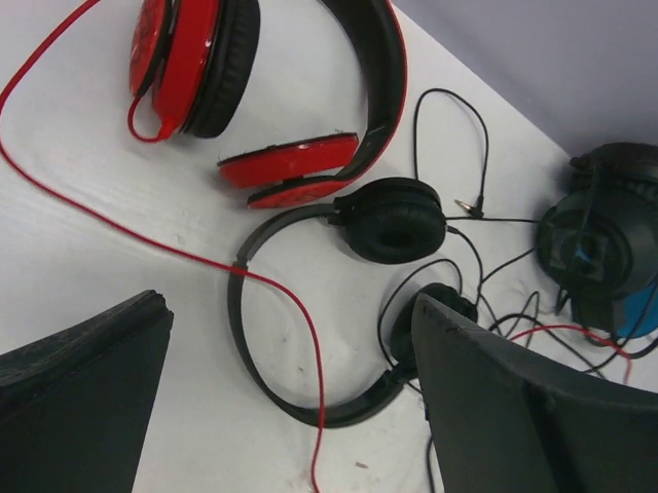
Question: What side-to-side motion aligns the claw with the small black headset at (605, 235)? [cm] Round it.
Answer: 25cm to the right

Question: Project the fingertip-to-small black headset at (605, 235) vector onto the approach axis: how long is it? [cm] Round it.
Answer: approximately 16cm

